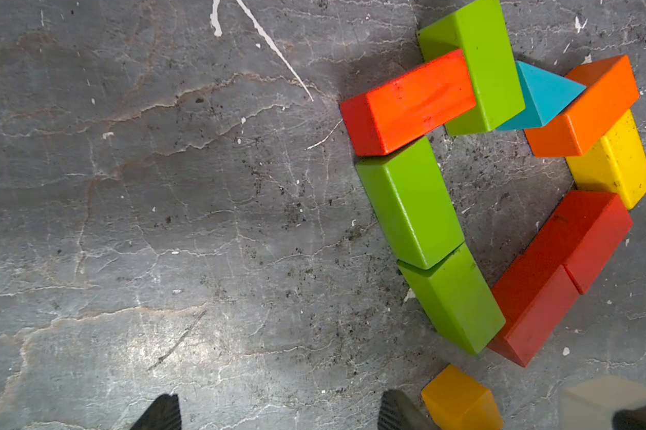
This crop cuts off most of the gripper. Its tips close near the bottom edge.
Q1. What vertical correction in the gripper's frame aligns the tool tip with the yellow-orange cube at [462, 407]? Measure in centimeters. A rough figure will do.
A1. 10 cm down

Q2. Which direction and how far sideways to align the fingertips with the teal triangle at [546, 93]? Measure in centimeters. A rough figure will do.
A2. 15 cm right

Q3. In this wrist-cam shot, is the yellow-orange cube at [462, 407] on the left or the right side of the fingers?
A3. right

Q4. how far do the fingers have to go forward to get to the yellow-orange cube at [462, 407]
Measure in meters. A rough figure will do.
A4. about 0.08 m

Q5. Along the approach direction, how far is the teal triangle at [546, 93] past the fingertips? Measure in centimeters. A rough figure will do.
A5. about 14 cm

